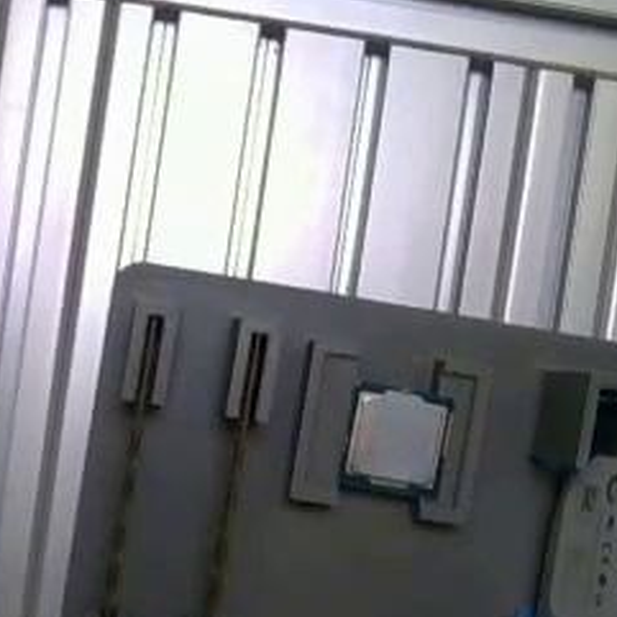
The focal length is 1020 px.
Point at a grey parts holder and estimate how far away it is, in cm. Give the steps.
Location: (357, 592)
Opposite edges: (77, 526), (529, 602)
Apparent size = √((529 − 77)² + (602 − 526)²) = 458 px
Actual size ≈ 16.8 cm
Distance from the camera = focal length × actual size / apparent size = 1020 × 16.8 / 458 = 37.4 cm
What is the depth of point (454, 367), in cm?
35.7
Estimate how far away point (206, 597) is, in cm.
36.4
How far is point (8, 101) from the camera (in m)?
0.36
